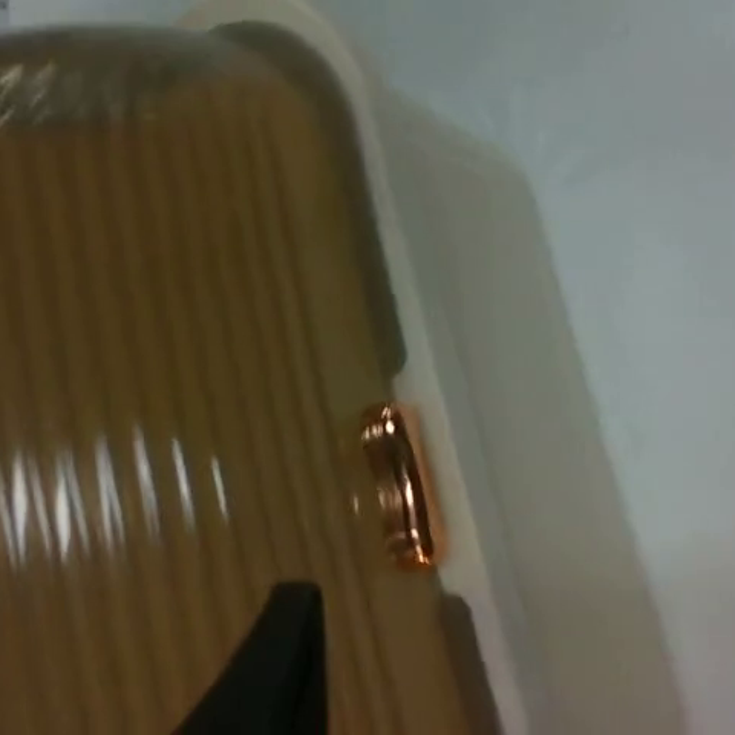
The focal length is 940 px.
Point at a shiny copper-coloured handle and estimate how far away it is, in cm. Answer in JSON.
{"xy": [389, 429], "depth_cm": 25.1}
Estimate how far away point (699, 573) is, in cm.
32.8
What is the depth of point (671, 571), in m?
0.335
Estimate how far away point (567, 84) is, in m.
0.363
